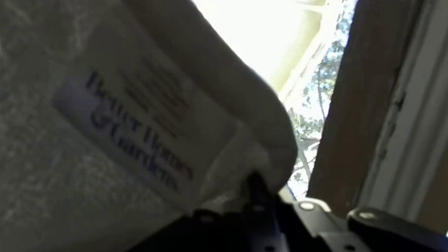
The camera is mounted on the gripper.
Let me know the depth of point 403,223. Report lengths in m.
About 0.120 m.
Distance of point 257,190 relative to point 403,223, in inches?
roughly 1.9 in
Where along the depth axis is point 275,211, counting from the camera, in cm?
12.8 cm or so.
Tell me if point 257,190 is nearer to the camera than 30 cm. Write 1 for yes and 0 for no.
1
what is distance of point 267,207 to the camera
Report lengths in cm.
Looks like 12.7 cm.
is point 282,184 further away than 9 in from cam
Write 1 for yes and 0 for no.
0
